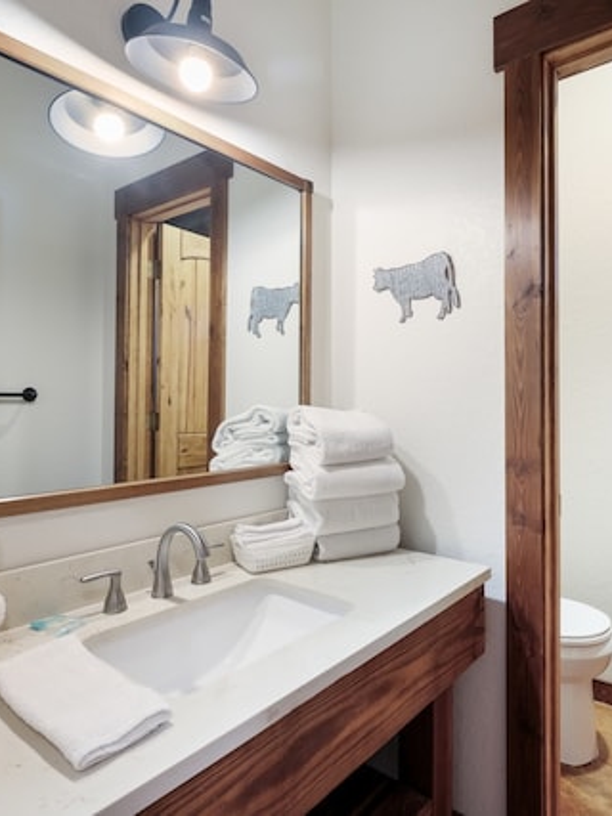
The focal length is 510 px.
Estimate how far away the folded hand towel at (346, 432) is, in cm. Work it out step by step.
Edges: (287, 432), (394, 442)
Physical span ≈ 26.7 cm
Span in the image = √((394 - 287)² + (442 - 432)²) = 107 px
Depth = focal length × physical span / span in the image = 510 × 26.7 / 107 = 127.3 cm
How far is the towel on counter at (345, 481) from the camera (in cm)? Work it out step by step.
Edges: (287, 483), (405, 475)
Physical span ≈ 29.0 cm
Span in the image = √((405 - 287)² + (483 - 475)²) = 118 px
Depth = focal length × physical span / span in the image = 510 × 29.0 / 118 = 125.3 cm
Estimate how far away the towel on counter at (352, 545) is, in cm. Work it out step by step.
Edges: (314, 551), (400, 536)
Physical span ≈ 21.7 cm
Span in the image = √((400 - 314)² + (551 - 536)²) = 87 px
Depth = focal length × physical span / span in the image = 510 × 21.7 / 87 = 127.2 cm
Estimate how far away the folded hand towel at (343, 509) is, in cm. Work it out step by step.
Edges: (289, 509), (400, 513)
Physical span ≈ 27.4 cm
Span in the image = √((400 - 289)² + (513 - 509)²) = 111 px
Depth = focal length × physical span / span in the image = 510 × 27.4 / 111 = 125.9 cm
